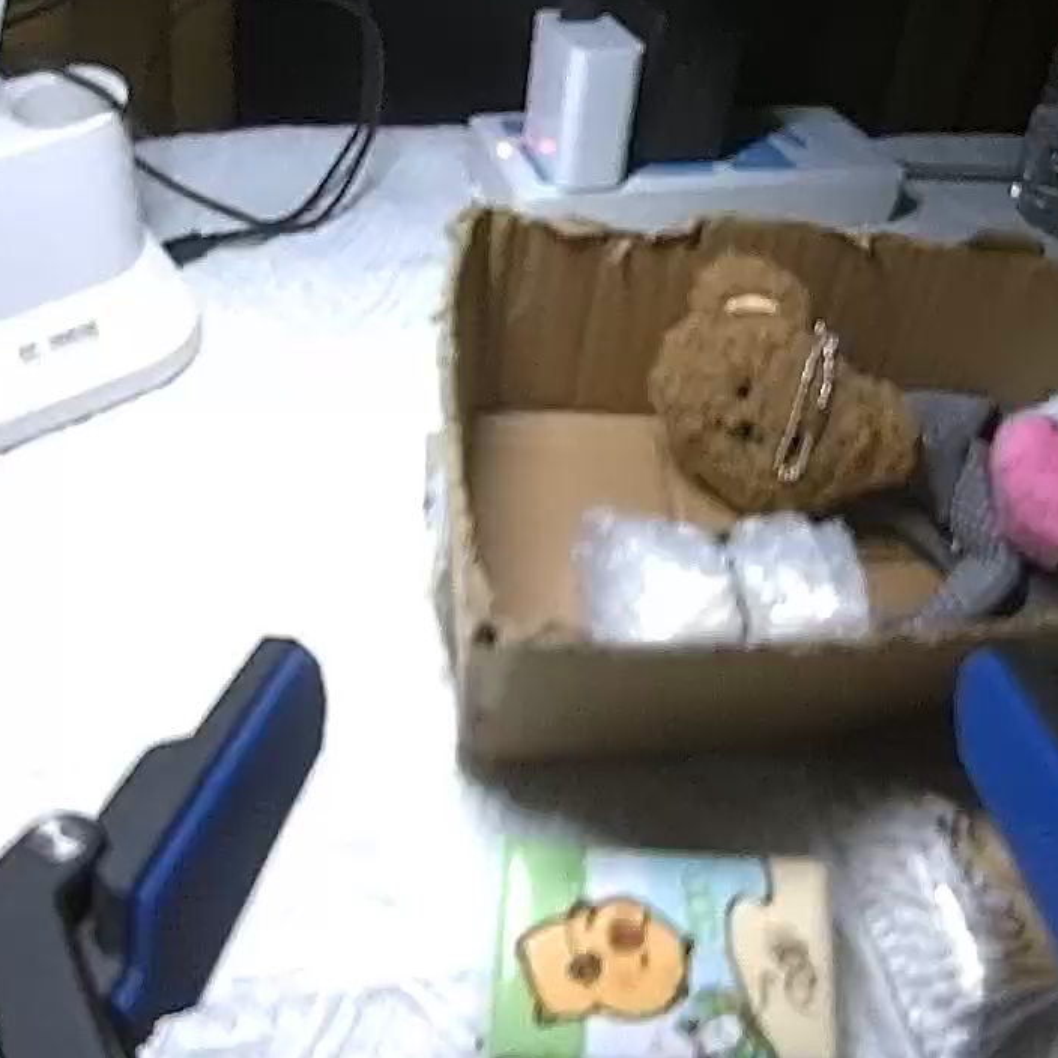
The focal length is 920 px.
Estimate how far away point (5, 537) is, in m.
0.203
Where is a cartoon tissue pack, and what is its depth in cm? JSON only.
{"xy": [672, 967], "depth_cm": 14.1}
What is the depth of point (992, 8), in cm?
94.3
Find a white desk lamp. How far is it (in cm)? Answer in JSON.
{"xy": [18, 283], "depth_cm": 24.3}
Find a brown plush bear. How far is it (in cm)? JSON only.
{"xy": [770, 403], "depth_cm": 23.6}
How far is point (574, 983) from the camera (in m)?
0.136
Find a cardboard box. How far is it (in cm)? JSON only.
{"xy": [702, 689], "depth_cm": 16.5}
